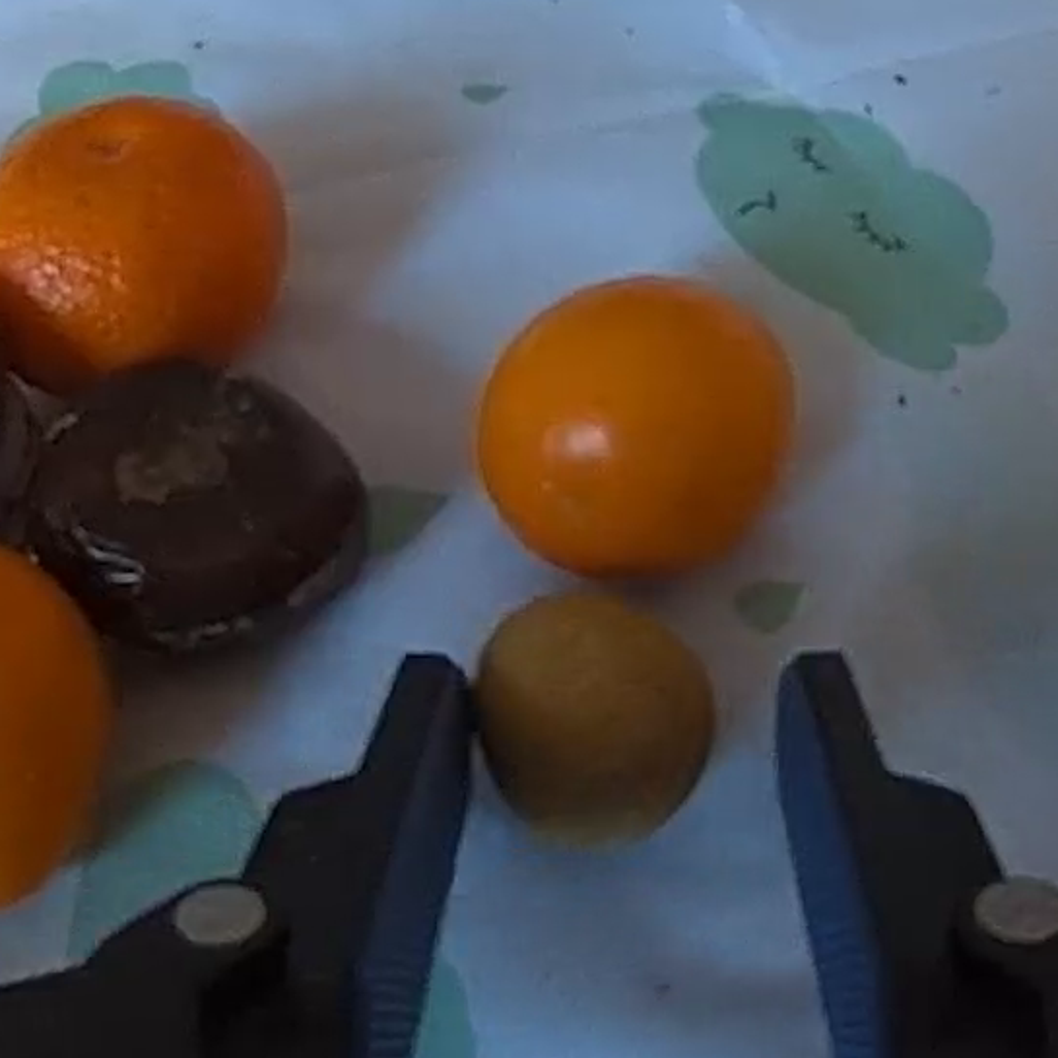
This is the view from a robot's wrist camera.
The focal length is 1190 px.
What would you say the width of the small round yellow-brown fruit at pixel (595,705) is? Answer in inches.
0.9 inches
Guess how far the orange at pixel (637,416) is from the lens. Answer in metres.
Estimated at 0.129 metres.
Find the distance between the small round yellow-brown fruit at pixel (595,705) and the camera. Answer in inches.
Approximately 4.4 inches.
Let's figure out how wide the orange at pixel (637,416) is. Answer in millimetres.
Somewhere near 37 millimetres.
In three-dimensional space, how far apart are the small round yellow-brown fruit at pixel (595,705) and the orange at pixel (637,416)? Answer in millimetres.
Straight line: 33 millimetres.
